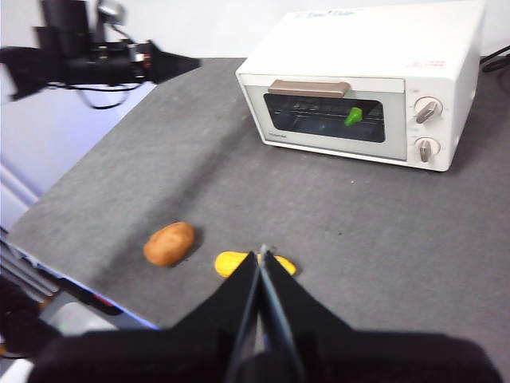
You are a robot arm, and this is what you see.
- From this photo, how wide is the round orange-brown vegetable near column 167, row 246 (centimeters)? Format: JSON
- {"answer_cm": 6.3}
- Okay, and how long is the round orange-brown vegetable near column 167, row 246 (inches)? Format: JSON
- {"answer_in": 3.7}
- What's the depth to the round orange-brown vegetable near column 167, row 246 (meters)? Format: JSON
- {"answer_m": 0.628}
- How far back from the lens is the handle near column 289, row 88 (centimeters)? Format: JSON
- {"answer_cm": 58.0}
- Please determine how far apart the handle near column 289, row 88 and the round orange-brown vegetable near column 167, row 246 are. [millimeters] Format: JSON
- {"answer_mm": 340}
